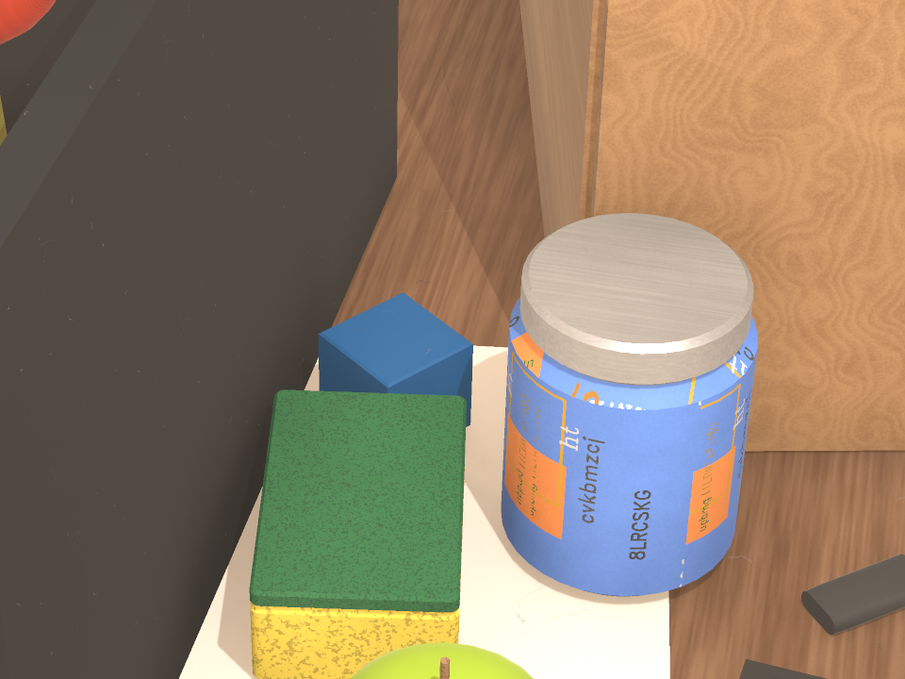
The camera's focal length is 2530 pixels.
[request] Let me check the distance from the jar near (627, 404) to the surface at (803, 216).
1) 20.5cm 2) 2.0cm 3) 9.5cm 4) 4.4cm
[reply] 3) 9.5cm
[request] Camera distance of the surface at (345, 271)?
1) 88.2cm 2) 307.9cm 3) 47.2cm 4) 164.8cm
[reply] 1) 88.2cm
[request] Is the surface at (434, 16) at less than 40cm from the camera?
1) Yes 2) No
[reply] 2) No
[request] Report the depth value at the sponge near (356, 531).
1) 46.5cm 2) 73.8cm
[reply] 2) 73.8cm
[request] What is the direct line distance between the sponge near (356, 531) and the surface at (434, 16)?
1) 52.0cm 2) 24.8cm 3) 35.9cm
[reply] 3) 35.9cm
